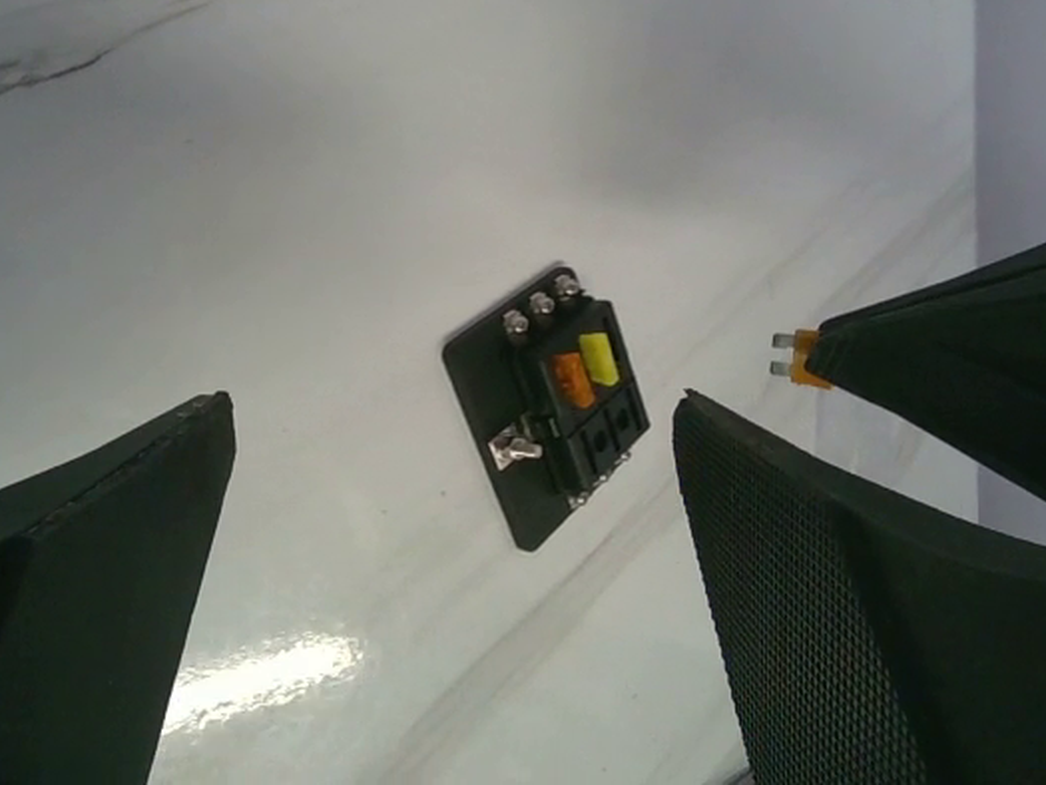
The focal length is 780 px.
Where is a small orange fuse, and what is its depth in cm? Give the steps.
Location: (568, 367)
Edges: (563, 354), (583, 406)
Apparent size = sqrt((583 - 563)**2 + (406 - 354)**2) = 56 px
Actual size ~ 2.0 cm
Depth = focal length * actual size / apparent size = 780 * 2.0 / 56 = 27.9 cm
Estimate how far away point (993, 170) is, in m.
0.650
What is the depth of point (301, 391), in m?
0.228
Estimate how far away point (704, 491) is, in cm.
13.2
